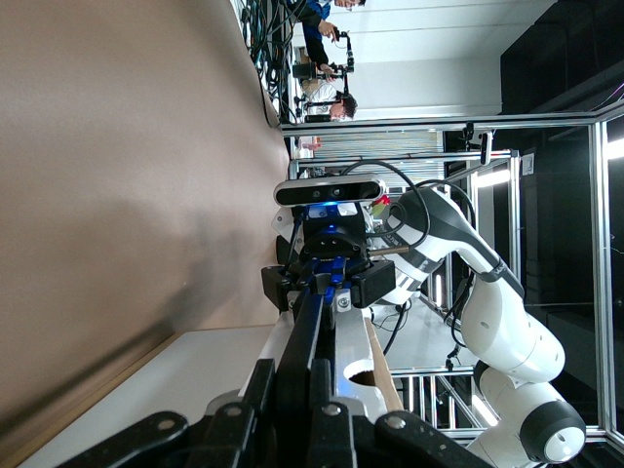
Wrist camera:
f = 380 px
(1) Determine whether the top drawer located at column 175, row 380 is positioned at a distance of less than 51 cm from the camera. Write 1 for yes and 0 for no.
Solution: 1
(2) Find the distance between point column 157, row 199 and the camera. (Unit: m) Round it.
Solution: 0.38 m
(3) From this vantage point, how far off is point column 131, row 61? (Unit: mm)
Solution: 338 mm
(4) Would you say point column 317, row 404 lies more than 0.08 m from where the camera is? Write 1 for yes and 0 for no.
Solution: 1
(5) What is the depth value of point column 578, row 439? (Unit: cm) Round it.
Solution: 61 cm
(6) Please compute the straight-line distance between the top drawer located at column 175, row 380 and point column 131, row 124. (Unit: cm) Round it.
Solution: 22 cm
